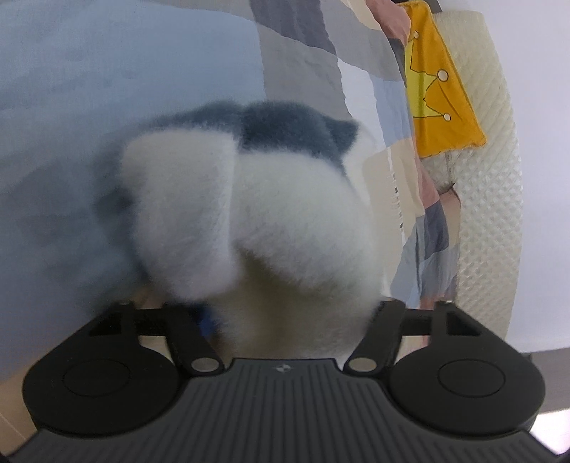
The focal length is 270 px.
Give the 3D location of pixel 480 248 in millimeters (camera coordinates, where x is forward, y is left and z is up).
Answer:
(1007, -906, -119)

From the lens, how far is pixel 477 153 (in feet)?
2.946

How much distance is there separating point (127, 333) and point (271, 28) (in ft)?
0.885

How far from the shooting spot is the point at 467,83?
0.812 meters

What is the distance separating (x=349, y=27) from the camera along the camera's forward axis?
1.351 feet

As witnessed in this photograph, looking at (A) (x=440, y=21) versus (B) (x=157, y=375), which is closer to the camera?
(B) (x=157, y=375)

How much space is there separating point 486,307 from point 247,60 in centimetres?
149.1

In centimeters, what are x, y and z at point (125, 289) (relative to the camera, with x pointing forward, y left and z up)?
(10.7, 7.5, -3.1)

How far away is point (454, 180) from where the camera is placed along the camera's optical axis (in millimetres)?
981

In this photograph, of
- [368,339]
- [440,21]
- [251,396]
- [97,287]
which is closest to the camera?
[251,396]

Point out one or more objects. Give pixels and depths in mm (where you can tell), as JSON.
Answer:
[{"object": "fluffy white fleece garment", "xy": [285, 228]}, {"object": "pale blue bedspread", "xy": [106, 89], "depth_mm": 98}, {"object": "patchwork quilt", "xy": [356, 71], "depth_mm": 407}, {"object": "yellow crown", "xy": [418, 95], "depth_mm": 785}, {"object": "cream quilted headboard", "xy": [495, 178], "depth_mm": 893}]

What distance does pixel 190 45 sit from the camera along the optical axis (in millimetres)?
138

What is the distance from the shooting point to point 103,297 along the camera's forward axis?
0.098m

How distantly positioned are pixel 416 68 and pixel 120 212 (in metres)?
1.009

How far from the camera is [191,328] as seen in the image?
0.078m

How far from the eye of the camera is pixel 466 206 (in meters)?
0.990

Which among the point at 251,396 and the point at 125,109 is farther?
the point at 125,109

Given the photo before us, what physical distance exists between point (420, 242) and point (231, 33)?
0.792 meters
